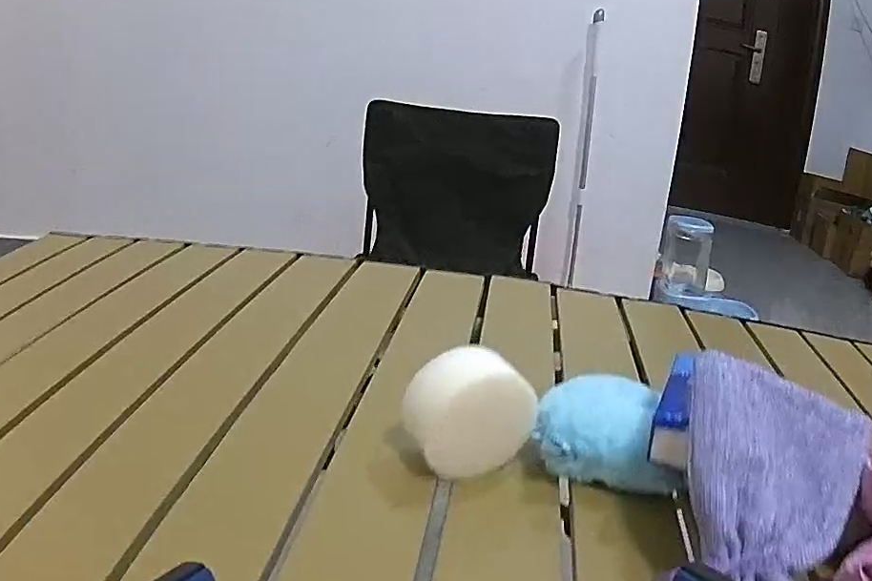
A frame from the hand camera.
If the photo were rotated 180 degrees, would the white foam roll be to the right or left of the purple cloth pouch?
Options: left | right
right
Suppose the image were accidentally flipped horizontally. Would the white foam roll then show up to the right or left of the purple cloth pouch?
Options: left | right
right
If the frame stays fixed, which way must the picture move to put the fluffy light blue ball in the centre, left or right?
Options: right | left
left
